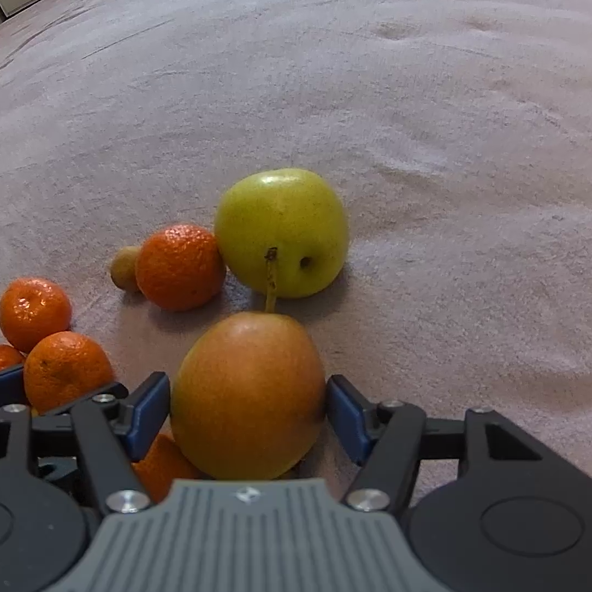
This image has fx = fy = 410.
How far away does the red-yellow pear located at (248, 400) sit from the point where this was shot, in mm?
117
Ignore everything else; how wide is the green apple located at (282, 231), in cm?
6.1
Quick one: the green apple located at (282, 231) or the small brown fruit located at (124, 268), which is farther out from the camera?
small brown fruit
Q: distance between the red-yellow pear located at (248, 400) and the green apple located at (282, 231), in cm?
8.1
